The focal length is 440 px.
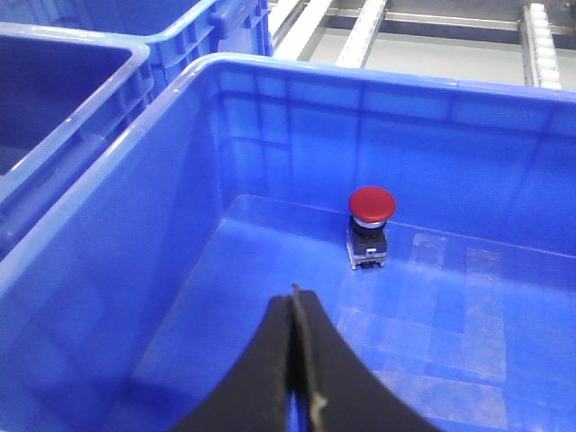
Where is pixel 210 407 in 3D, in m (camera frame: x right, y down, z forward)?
(-0.013, 0.031, 0.068)

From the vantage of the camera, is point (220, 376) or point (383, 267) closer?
point (220, 376)

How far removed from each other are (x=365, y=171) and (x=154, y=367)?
0.774 ft

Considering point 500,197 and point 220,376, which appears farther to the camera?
point 500,197

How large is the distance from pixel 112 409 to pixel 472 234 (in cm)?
32.7

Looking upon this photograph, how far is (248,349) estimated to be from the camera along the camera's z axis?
0.087m

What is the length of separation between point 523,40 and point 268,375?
83.3 cm

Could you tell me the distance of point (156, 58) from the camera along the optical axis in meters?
0.392

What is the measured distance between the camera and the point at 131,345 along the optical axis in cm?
32.3

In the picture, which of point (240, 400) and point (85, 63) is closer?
point (240, 400)

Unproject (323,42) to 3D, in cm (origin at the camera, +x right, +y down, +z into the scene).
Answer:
(6.4, -32.6, 88.2)

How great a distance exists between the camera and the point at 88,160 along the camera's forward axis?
0.312 metres

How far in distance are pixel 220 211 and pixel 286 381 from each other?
363 mm

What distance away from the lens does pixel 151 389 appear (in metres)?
0.325

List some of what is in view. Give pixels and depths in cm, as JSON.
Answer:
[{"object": "box", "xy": [271, 76], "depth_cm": 35.7}]

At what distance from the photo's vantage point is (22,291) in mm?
218

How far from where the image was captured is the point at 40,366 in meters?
0.237

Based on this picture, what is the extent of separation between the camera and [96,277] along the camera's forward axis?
0.271 metres
